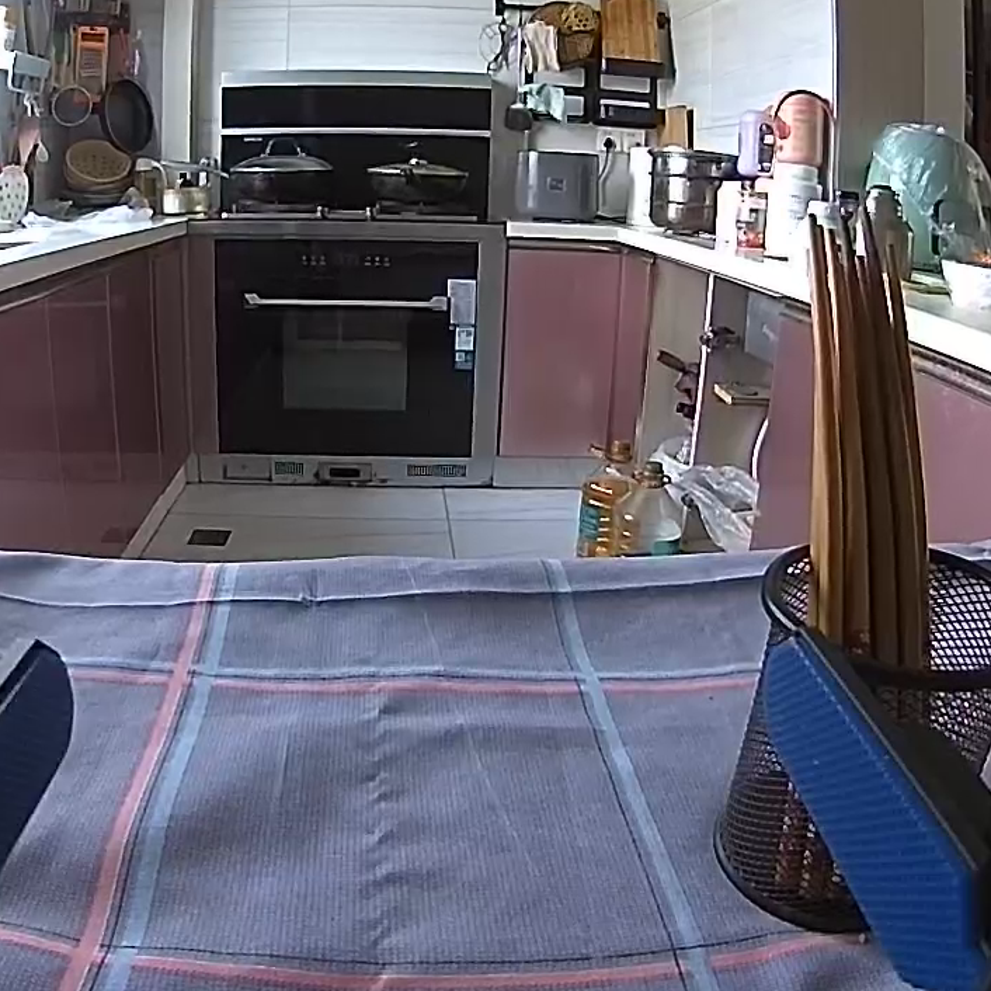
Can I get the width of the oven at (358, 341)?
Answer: Approximately 2.7 ft
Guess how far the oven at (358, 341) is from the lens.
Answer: Approximately 8.2 ft
